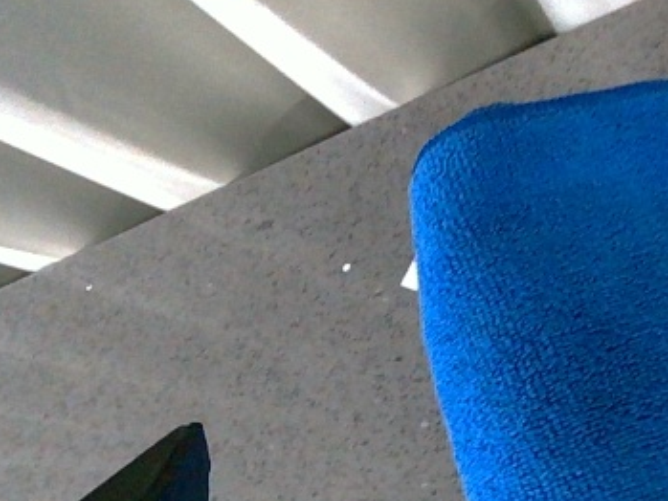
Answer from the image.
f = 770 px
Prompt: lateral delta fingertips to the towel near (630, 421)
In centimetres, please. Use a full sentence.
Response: To line the gripper up with the towel near (630, 421), it needs to move 4.0 centimetres to the right.

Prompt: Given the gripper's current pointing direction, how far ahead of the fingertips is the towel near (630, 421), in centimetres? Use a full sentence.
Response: Along the tool axis, the towel near (630, 421) sits beyond the tool tip by 7.2 centimetres.

